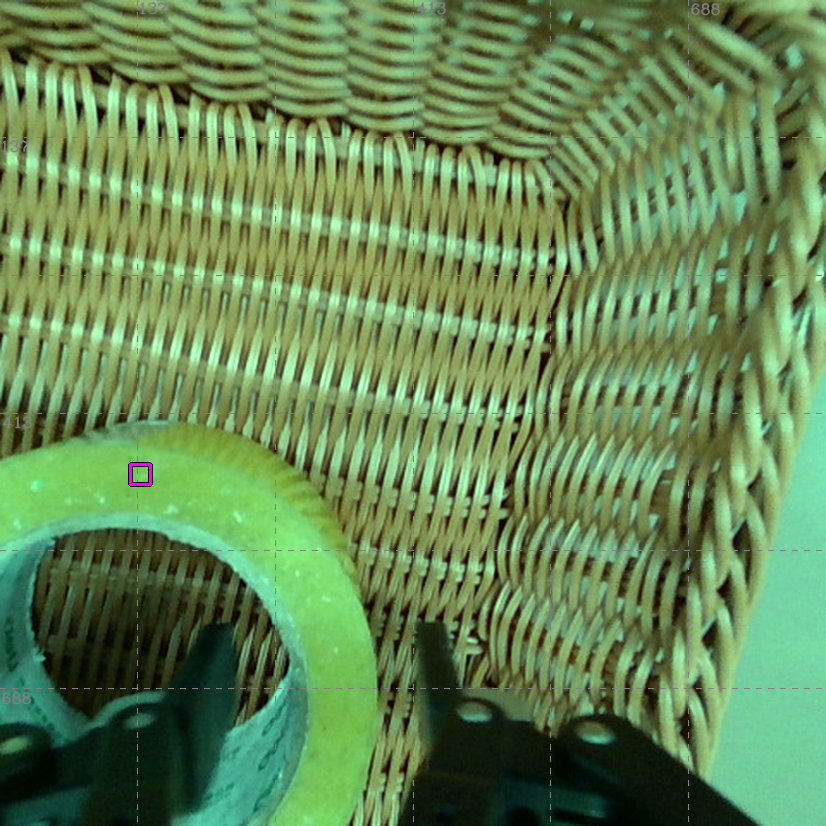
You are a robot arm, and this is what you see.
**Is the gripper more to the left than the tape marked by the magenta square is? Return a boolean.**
False

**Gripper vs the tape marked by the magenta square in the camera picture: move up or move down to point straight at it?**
up

